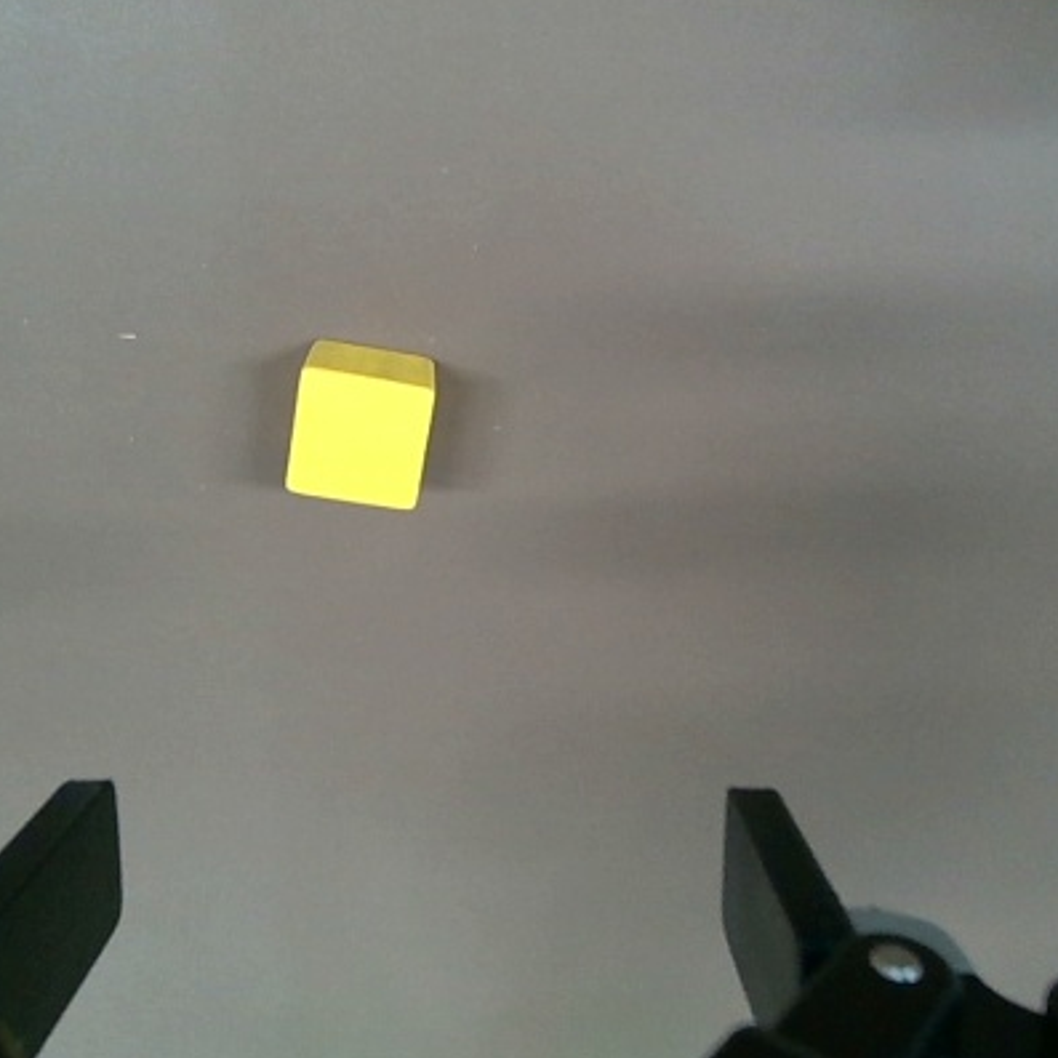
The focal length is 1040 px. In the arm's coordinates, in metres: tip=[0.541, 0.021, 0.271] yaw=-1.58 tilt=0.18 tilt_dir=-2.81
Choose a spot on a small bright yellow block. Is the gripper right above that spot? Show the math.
Small bright yellow block: at (366, 401)
Going straight down, the gripper lands at: (426, 430)
Error right in the picture ≈ -0.022 m
Error up in the picture ≈ 0.012 m
Picture right, in the arm's axes = (cos(yaw), sin(yaw)) = (cos(-1.58), sin(-1.58)) = (-0.009, -1.000)
Picture up, in the arm's axes = (-sin(yaw), cos(yaw)) = (1.000, -0.009)
Move = error right × picture right + error up × picture up = -0.022 × (-0.009, -1.000) + 0.012 × (1.000, -0.009) = (0.012, 0.022) m
New position = tip + move = (0.541, 0.021) + (0.012, 0.022) = (0.553, 0.043) m
Distance to move = √(0.012² + 0.022²) = 0.025 m
Lined up (within 0.02 m)? 0.025 ≥ 0.02, so no
